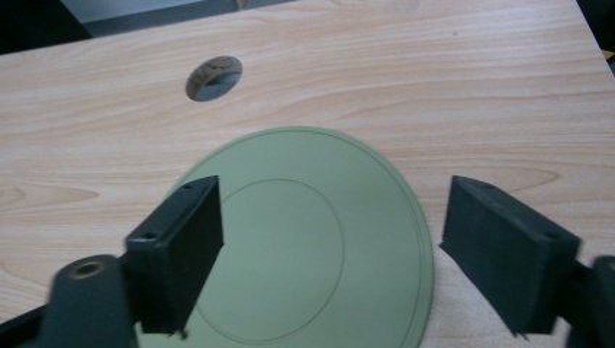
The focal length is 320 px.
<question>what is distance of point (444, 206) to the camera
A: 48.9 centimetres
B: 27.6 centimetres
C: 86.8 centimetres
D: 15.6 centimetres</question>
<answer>D: 15.6 centimetres</answer>
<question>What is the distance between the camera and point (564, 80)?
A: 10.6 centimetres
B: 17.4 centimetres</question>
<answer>B: 17.4 centimetres</answer>
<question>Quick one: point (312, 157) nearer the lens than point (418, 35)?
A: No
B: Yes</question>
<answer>B: Yes</answer>
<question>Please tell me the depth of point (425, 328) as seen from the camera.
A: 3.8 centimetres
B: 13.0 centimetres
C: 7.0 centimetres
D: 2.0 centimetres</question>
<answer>B: 13.0 centimetres</answer>
